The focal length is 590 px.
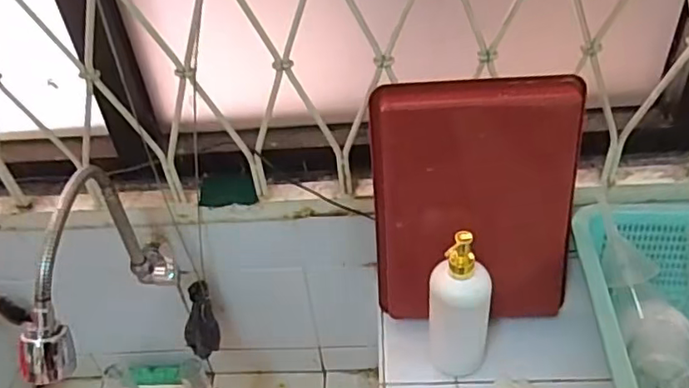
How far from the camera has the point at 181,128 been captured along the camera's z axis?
71.8 cm

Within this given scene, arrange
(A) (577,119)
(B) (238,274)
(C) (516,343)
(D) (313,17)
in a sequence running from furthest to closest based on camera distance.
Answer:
(B) (238,274), (D) (313,17), (C) (516,343), (A) (577,119)

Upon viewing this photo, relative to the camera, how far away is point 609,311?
62.9 centimetres

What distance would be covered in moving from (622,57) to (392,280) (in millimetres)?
439

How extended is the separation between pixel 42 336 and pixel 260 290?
1.484 feet

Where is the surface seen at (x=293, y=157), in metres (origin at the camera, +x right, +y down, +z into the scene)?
(-0.072, -0.051, 0.830)

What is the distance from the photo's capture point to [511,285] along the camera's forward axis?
764 mm

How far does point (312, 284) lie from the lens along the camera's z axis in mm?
951

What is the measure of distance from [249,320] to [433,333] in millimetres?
430

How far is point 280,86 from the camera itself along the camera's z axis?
67.3cm

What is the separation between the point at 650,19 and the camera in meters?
0.779

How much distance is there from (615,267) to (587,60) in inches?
9.98

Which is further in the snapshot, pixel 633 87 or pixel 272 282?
pixel 272 282

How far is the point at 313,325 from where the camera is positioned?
38.88 inches

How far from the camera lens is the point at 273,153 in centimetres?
82.0

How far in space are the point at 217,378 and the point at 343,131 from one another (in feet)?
1.888

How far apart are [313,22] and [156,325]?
22.84 inches

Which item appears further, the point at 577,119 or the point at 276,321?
the point at 276,321

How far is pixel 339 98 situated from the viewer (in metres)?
0.923

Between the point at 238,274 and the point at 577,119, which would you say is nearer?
the point at 577,119

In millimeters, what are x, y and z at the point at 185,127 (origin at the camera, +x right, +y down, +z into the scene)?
(-193, -80, 717)

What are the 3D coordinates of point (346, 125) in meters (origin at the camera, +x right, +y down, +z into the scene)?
(0.003, -0.085, 0.730)

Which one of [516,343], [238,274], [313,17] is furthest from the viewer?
[238,274]
